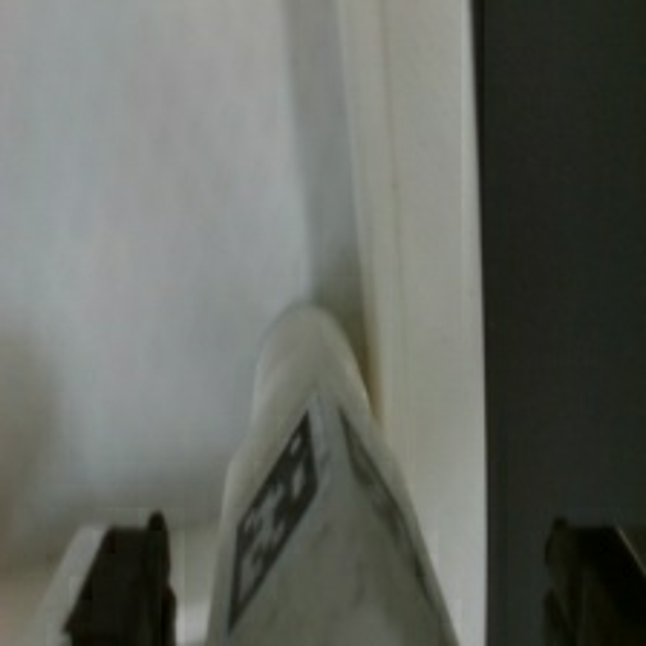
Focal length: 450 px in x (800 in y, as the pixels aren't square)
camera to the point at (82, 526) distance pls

About 14 centimeters.

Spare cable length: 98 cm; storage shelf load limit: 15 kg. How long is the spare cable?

98 cm

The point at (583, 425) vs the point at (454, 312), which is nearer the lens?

The point at (454, 312) is in front.

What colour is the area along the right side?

Dark grey

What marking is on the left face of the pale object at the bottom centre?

It has a black and white square-patterned tag, like a fiducial marker.

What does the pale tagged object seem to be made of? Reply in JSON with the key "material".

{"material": "plastic"}

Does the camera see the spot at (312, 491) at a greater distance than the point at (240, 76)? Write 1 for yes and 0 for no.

0

